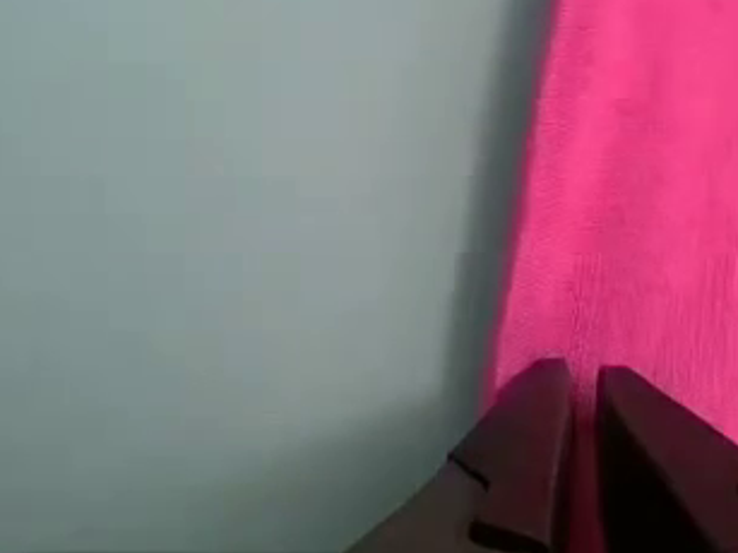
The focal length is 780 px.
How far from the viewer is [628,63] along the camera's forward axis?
0.125 m

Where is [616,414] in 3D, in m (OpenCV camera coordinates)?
(0.028, 0.015, 0.083)

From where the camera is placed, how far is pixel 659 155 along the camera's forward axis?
0.126 meters

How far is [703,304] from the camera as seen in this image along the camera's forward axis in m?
0.124

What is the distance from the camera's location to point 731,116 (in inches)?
5.20

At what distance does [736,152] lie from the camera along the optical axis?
5.17 inches

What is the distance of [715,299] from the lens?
125 millimetres

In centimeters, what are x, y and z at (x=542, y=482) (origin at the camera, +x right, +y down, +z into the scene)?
(1.6, 1.8, 6.8)

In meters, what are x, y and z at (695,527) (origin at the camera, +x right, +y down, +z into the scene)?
(0.026, 0.020, 0.059)

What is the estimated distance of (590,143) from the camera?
120mm

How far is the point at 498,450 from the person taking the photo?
0.248 ft

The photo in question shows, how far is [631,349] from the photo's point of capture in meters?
0.119
